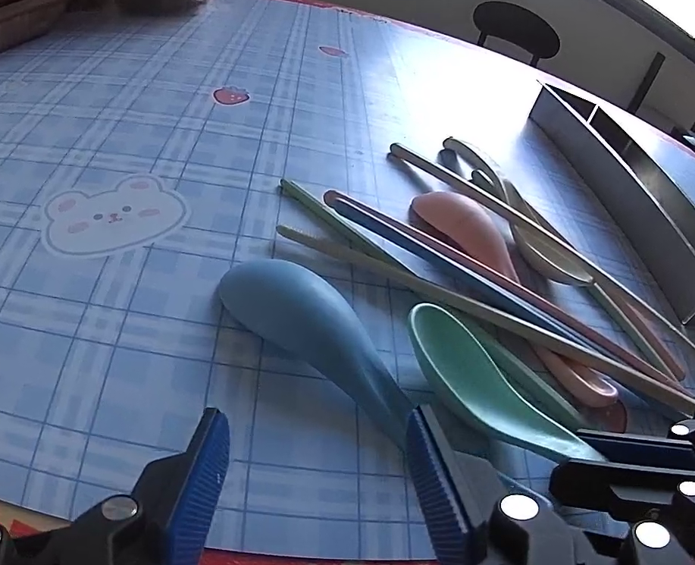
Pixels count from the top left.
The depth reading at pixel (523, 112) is 43.9 centimeters.
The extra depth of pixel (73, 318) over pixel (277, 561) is 3.3 centimeters.
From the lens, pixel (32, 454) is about 11.1 centimeters away.
